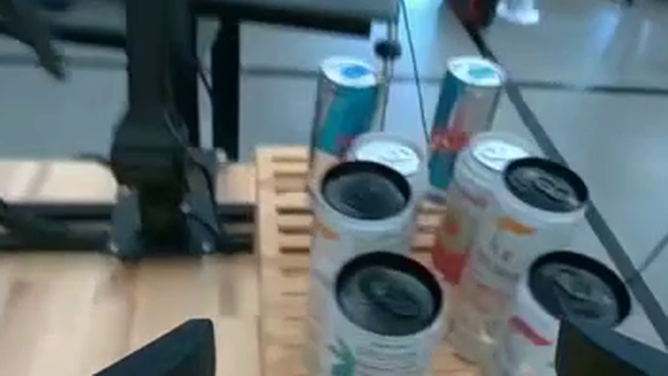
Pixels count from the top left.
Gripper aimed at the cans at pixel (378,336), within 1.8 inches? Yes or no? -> No.
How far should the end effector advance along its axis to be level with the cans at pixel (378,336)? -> 5.9 inches.
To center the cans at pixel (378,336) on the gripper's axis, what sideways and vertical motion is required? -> Right 0.4 inches and down 3.4 inches.
